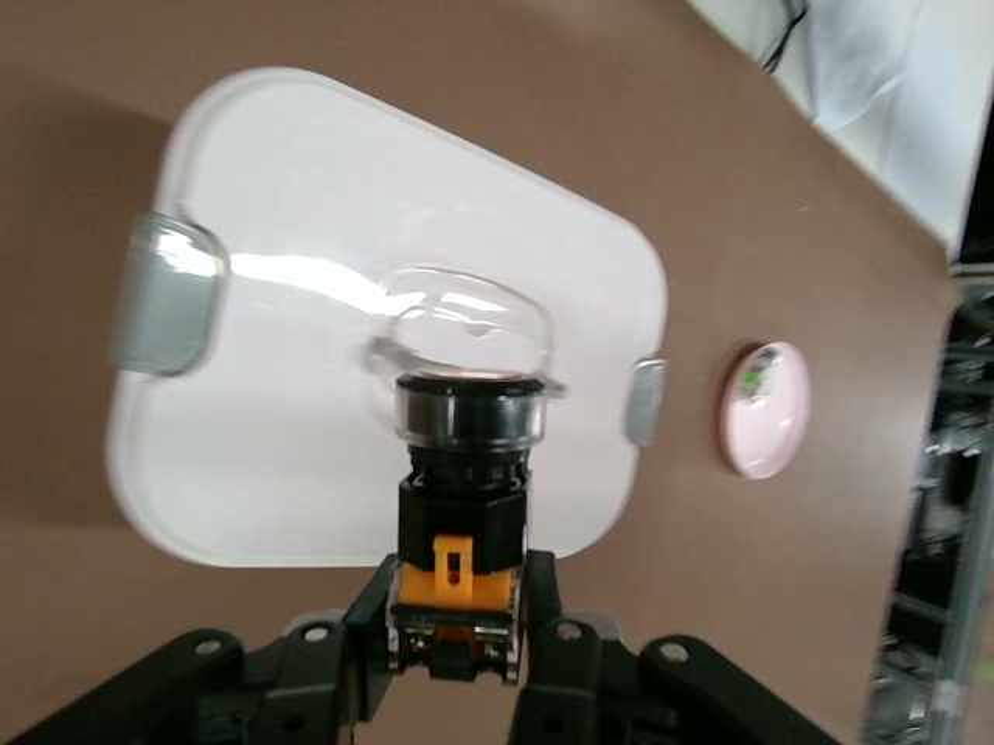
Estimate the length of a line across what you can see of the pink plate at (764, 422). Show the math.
Actual span ≈ 18.1 cm
Opposite edges: (765, 346), (765, 477)
Span in the image = 477 − 346 = 131 px
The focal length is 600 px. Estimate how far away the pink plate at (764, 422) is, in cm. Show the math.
Depth = focal length × actual span ÷ span in the image = 600 × 18.1 ÷ 131 = 82.9 cm
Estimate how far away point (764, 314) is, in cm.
78.9
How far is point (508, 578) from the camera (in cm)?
13.0
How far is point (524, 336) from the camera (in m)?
0.366
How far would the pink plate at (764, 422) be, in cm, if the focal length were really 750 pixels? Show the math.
Depth = focal length × actual span ÷ span in the image = 750 × 18.1 ÷ 131 = 103.6 cm
